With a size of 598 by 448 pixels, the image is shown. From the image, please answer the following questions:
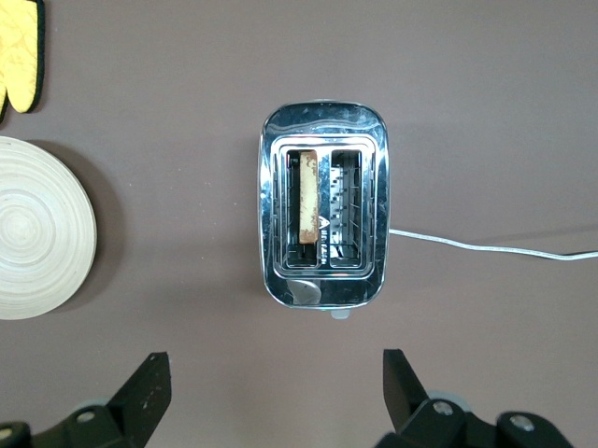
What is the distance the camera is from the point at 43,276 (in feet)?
2.04

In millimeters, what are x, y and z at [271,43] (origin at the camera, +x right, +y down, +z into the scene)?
(-48, -293, 579)

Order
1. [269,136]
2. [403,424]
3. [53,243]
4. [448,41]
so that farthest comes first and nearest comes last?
1. [53,243]
2. [448,41]
3. [269,136]
4. [403,424]

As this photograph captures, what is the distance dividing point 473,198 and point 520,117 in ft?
0.49

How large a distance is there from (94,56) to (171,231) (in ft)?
1.02

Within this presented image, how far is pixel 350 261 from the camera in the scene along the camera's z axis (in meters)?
0.44

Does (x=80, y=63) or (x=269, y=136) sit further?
(x=80, y=63)

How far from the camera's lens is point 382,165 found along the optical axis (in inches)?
16.52

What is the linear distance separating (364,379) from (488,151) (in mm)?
443

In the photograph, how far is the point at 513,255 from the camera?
0.61 metres

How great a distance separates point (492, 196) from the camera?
598mm

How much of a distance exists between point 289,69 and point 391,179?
0.24 m

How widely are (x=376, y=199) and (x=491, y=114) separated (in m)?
0.31

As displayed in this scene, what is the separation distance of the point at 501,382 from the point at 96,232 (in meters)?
0.76

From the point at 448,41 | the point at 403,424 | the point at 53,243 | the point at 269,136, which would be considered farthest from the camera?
the point at 53,243

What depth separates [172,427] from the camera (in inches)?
25.94

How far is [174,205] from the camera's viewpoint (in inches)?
24.14

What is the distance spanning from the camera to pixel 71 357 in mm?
650

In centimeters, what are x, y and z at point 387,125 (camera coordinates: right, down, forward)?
(14.0, -16.3, 58.8)

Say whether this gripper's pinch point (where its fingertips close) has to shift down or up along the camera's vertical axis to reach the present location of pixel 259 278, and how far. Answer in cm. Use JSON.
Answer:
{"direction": "down", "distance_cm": 3.2}

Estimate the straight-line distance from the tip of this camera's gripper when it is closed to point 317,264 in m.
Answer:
0.27

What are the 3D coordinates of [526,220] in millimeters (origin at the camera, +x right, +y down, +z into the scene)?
(377, -8, 600)

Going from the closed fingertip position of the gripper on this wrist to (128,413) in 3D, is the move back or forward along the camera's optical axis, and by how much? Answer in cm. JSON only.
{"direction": "back", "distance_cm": 4.9}

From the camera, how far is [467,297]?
2.028ft

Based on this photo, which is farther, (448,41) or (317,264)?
(448,41)

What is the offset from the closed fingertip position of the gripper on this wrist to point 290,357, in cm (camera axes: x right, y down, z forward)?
(-0.9, 17.3, 47.5)
